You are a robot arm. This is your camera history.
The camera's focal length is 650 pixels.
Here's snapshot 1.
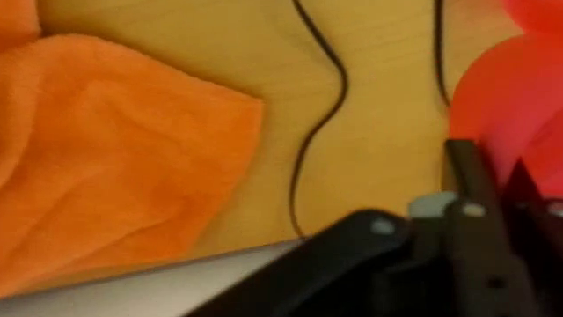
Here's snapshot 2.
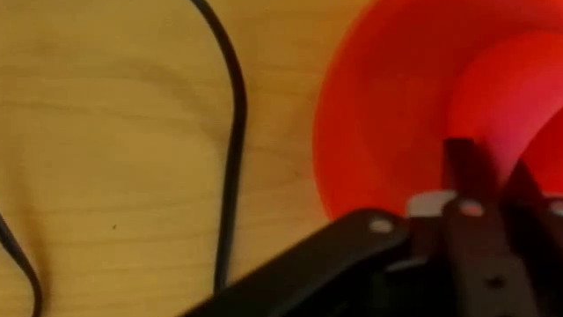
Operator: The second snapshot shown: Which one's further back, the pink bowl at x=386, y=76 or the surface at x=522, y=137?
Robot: The pink bowl at x=386, y=76, I'd say.
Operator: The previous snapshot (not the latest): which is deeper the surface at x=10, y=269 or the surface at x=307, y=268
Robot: The surface at x=10, y=269 is deeper.
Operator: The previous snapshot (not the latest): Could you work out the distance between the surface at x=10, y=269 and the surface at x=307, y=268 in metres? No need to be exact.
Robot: Looks like 0.40m.
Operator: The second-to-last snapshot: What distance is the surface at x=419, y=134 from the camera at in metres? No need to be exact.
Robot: Maybe 0.47m.
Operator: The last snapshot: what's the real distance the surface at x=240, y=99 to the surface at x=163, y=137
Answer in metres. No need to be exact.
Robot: Roughly 0.03m in a straight line.
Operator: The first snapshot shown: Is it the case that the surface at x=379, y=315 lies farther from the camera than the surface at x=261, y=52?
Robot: No.
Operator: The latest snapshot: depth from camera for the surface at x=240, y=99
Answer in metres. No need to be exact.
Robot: I'd say 0.23m.
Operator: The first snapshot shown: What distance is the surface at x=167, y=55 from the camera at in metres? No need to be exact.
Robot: 0.44m, roughly.
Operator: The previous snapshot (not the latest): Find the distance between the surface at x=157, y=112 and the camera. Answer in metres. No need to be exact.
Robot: Maybe 0.43m.
